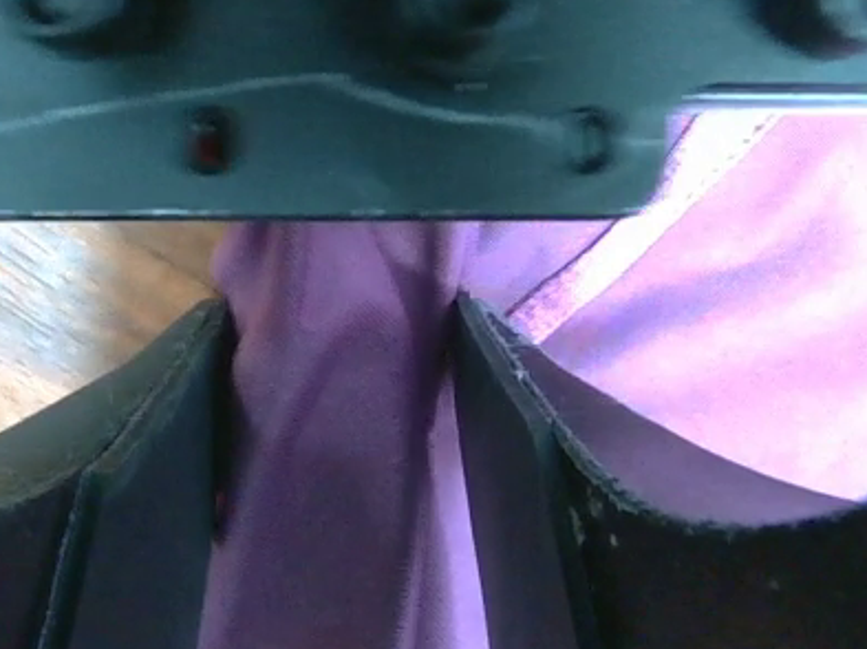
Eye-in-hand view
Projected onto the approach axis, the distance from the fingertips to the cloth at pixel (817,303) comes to 0.009m.
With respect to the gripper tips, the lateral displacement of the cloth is 0.091m right.
